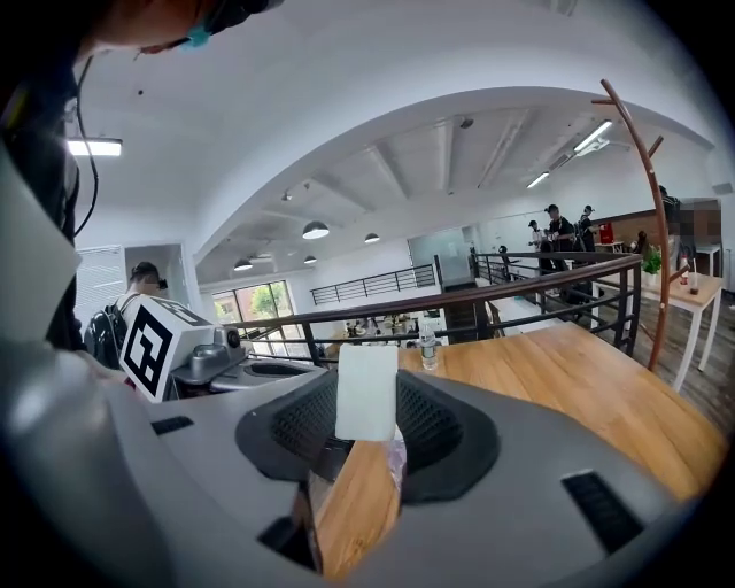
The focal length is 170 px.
> Estimate how far the spot at x=379, y=161 lies from the food near x=369, y=393 in the physical scene. I need it in meters. Round it. Digits only.
4.2
> The food near x=369, y=393 further away than the spot at x=410, y=241?
No
> Quick one: the spot at x=257, y=176 nearer the lens than the spot at x=379, y=161?
Yes
> closer one? the spot at x=364, y=156 / the spot at x=246, y=202
spot at x=246, y=202
> Compare the depth of the spot at x=361, y=314 and the spot at x=447, y=151. Which is farther?
spot at x=447, y=151
> If you stretched a string from the spot at x=447, y=151 straight to the spot at x=364, y=156, how long would it be (meters)? Round it. Digits only.
1.8
> Report the point-to-point distance between the spot at x=410, y=241 and the spot at x=257, y=176. I need it in meters. Round it. Digits only.
5.2
